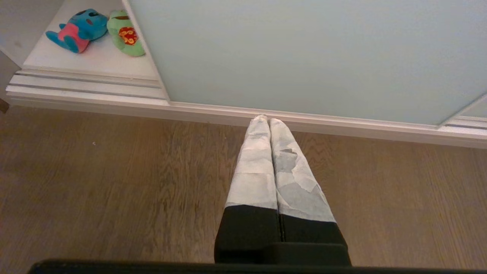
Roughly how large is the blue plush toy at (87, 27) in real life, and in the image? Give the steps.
Physical size ≈ 16.9 cm
Edge pixels: (58, 45), (105, 16)
Apparent size = √((105 - 58)² + (45 - 16)²) = 55 px
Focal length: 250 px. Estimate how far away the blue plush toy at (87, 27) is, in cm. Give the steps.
Depth = focal length · physical size / apparent size = 250 · 16.9 / 55 = 76.8 cm
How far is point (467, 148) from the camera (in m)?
0.793
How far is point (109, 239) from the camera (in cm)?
62.7
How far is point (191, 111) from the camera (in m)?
0.743
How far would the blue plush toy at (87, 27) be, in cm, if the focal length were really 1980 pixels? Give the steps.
Depth = focal length · physical size / apparent size = 1980 · 16.9 / 55 = 608.4 cm
